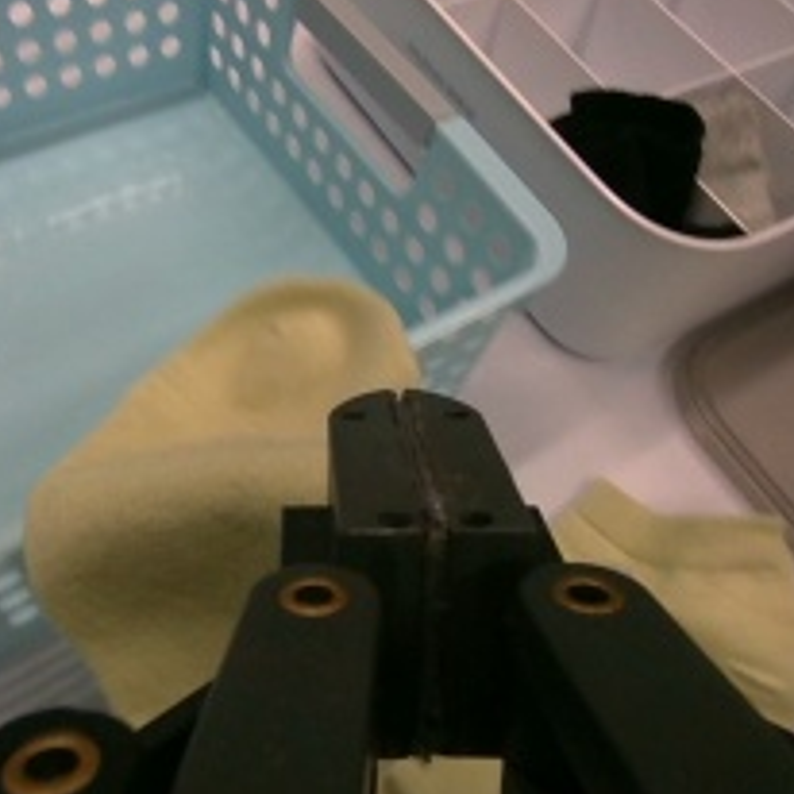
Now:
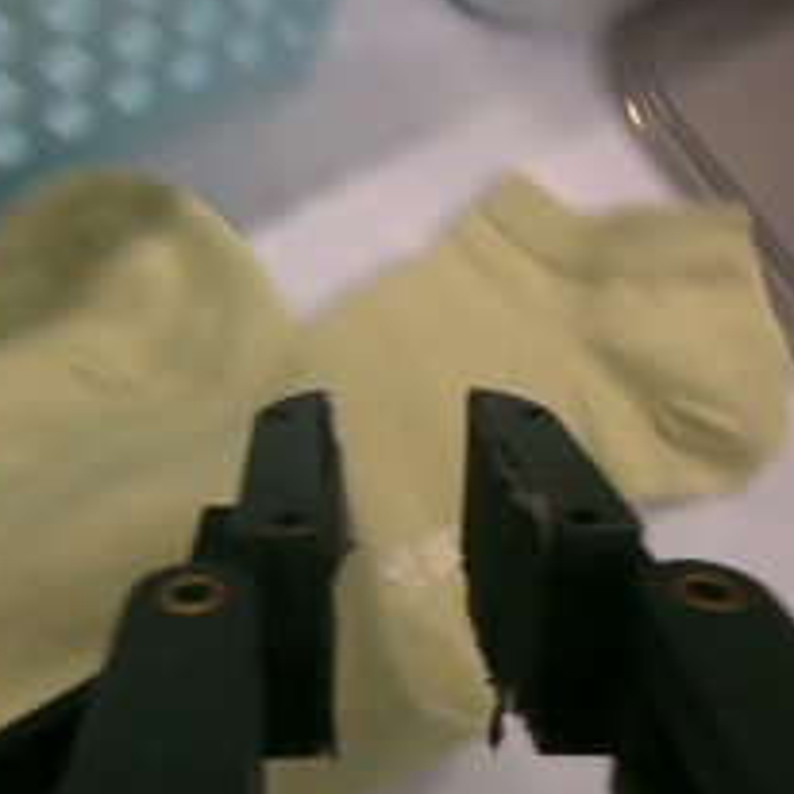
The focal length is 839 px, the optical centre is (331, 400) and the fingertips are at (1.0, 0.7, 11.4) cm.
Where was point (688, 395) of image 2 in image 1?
[744, 661]
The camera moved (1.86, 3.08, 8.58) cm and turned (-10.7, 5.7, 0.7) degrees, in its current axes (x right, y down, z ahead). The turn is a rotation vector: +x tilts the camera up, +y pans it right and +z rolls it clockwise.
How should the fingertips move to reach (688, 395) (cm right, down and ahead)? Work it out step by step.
Match in image 1: (744, 661)
Lens distortion: small
With the camera's turn undone = (744, 661) rotated by (10.7, -5.7, -0.7) degrees = (634, 485)
Parallax in y = 485 - 395 = 90 px
Pixels from centre = 485 - 400 = 85 px
Depth = (focal length · move down - pixels from centre · move ahead) / parallax = (839 · 3.08 - 85 · 8.58) / 90 = (2584.12 - 729.3) / 90 = 1854.82 / 90 = 20.6 cm
Right of the camera = (x - centre x) · depth / focal length = (688 - 331) · 20.6 / 839 = 8.8 cm
Down from the camera = (y - centre y) · depth / focal length = (395 - 400) · 20.6 / 839 = -0.1 cm
Offset = (right, down, depth) - fingertips = (8.8, -0.1, 20.6) - (1.0, 0.7, 11.4) = (7.8, -0.8, 9.2) cm
Is that point where the fingertips would close? no
